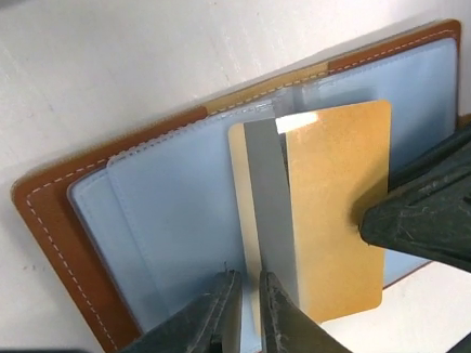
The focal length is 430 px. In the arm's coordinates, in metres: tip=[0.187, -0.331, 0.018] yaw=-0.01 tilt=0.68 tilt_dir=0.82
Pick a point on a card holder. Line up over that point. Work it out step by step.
Card holder: pixel (157, 211)
Where the gripper would land: (248, 274)
Offset right in the picture ≈ -0.029 m
Offset up in the picture ≈ 0.029 m
Picture right, in the arm's axes = (cos(yaw), sin(yaw)) = (cos(-0.01), sin(-0.01)) = (1.000, -0.010)
Picture up, in the arm's axes = (-sin(yaw), cos(yaw)) = (0.010, 1.000)
Move = offset right · picture right + offset up · picture up = -0.029 · (1.000, -0.010) + 0.029 · (0.010, 1.000) = (-0.029, 0.029) m
Target = tip + move = (0.187, -0.331) + (-0.029, 0.029) = (0.158, -0.302) m
Length of the move = √((-0.029)² + 0.029²) = 0.041 m
Lined up already (within 0.02 m)? 0.041 ≥ 0.02, so no
